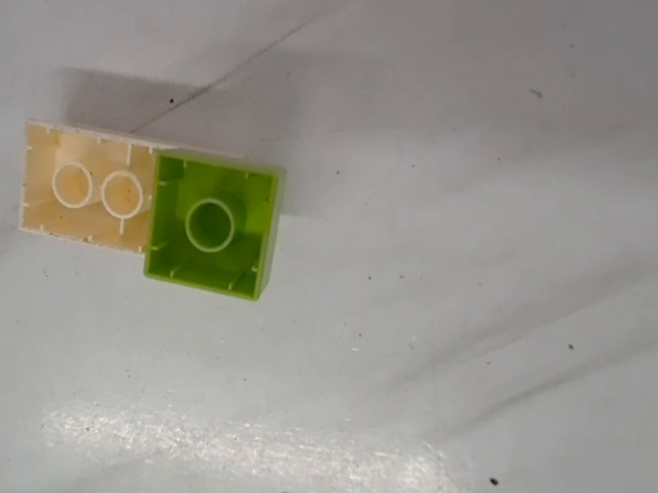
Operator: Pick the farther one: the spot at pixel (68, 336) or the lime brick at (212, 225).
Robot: The spot at pixel (68, 336).
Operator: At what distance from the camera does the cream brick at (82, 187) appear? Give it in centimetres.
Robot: Approx. 17.3 centimeters.
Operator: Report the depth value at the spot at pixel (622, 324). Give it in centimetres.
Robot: Approx. 19.3 centimeters.
